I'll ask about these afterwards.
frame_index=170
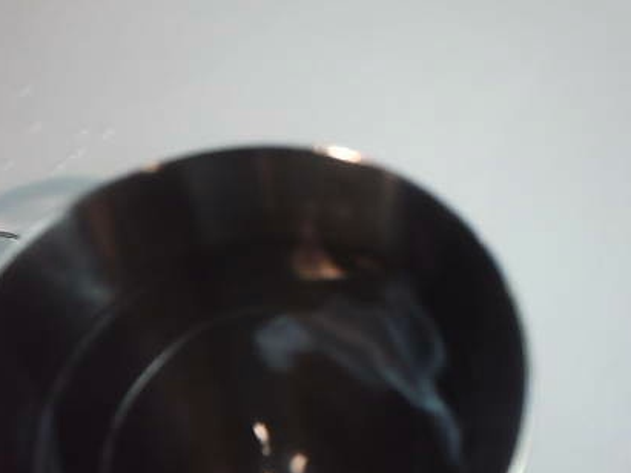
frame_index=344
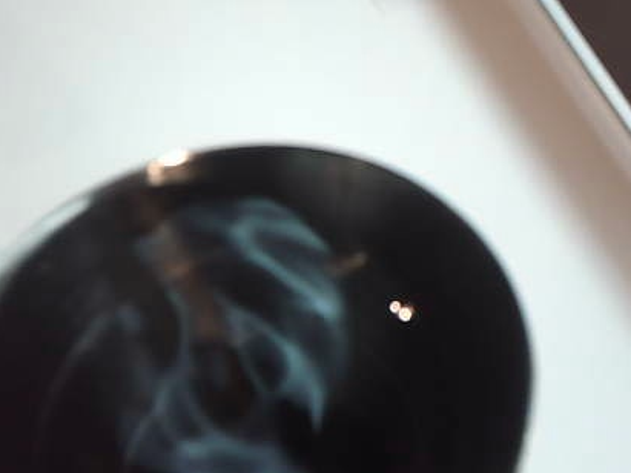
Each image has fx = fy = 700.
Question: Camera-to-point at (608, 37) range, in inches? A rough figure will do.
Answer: 21 inches.

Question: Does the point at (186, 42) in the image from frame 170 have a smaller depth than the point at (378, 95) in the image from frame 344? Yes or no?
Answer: Yes.

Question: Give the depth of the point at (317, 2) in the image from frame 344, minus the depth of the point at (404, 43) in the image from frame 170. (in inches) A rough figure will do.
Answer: 8 inches.

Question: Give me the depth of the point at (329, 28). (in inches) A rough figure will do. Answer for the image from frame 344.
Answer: 19 inches.

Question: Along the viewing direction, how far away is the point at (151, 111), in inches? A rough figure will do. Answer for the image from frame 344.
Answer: 17 inches.

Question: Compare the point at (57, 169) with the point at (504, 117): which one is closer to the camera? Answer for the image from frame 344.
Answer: The point at (57, 169).

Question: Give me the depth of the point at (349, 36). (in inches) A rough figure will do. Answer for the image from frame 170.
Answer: 12 inches.

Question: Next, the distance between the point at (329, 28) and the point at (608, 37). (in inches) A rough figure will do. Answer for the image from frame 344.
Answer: 9 inches.

